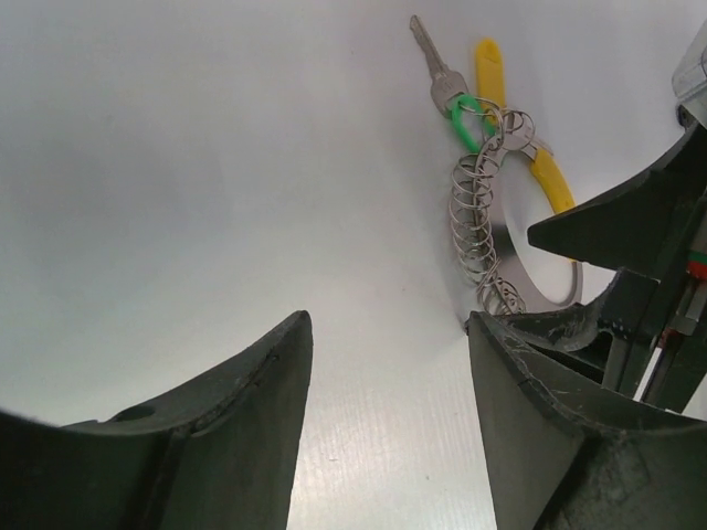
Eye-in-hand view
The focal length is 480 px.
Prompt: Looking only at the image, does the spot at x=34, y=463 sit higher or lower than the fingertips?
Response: Lower.

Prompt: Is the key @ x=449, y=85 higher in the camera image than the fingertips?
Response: Yes.

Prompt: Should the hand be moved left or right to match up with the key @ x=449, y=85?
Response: Right.

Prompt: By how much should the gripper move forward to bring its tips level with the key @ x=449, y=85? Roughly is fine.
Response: Approx. 0.15 m.

